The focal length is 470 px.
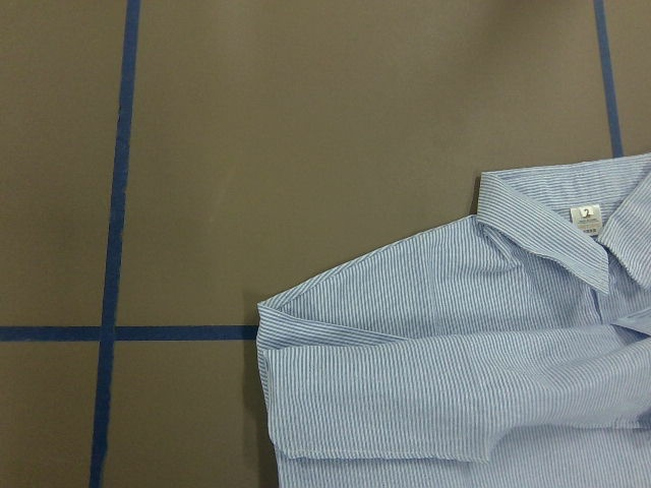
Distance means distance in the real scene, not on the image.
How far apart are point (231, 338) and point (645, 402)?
11.96 inches

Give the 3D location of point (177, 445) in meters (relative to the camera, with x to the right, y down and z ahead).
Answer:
(-0.098, 0.132, 0.313)

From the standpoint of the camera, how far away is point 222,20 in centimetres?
37.0

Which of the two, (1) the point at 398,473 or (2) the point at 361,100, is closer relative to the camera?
(1) the point at 398,473

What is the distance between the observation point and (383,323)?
13.58 inches

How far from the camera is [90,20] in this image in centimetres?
35.7

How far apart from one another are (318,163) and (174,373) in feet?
0.599

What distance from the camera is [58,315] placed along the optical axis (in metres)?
0.317

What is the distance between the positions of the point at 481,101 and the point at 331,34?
134 millimetres

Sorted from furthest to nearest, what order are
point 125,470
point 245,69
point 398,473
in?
point 245,69 → point 398,473 → point 125,470

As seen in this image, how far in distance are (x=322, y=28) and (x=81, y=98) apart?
7.52 inches

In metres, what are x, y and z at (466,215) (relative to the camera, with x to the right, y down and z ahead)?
(0.109, -0.025, 0.369)

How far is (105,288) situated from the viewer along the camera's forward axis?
12.77 inches

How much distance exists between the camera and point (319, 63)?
374mm

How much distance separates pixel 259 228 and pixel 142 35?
6.86 inches

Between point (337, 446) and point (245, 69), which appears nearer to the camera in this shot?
point (337, 446)

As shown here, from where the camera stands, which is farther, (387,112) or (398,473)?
(387,112)

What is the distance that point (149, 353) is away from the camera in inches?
12.63

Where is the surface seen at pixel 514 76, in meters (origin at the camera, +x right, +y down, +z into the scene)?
(0.157, -0.142, 0.394)

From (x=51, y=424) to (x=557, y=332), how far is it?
0.358 meters

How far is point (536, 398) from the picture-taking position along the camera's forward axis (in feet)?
1.064

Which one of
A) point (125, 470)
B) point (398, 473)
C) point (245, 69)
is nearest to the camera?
point (125, 470)

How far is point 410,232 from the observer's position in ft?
1.182
